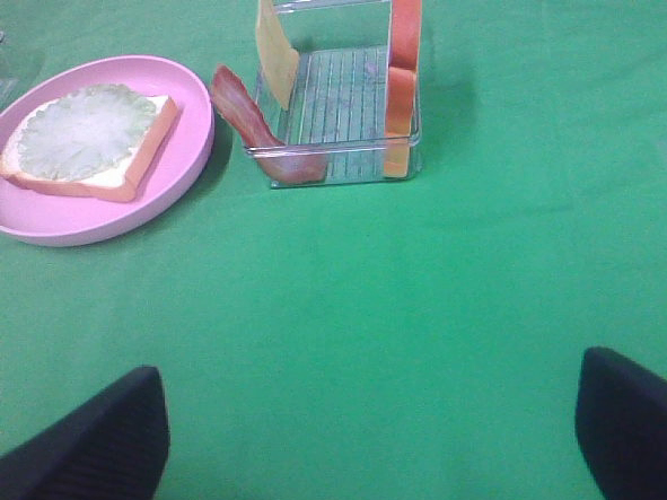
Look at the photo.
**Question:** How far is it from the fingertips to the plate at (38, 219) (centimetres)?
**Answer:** approx. 41.5 cm

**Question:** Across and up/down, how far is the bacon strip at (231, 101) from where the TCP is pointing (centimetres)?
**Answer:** left 8.4 cm, then up 2.9 cm

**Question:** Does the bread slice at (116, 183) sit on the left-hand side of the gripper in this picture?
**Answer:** yes

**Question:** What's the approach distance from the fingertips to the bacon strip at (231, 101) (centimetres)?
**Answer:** approx. 31.0 cm

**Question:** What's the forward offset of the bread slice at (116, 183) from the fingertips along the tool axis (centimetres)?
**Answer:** approx. 32.7 cm

